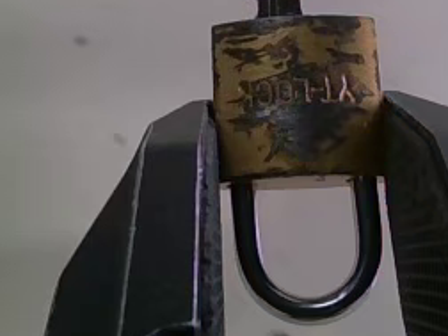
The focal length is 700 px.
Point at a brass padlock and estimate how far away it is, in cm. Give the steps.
Location: (299, 98)
Endpoints: (218, 125), (378, 121)
Apparent size = sqrt((378 - 218)**2 + (125 - 121)**2) = 160 px
Actual size ~ 2.2 cm
Distance from the camera = focal length * actual size / apparent size = 700 * 2.2 / 160 = 9.6 cm
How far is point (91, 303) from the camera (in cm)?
6.4
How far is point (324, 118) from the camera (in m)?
0.094
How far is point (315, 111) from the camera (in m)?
0.094
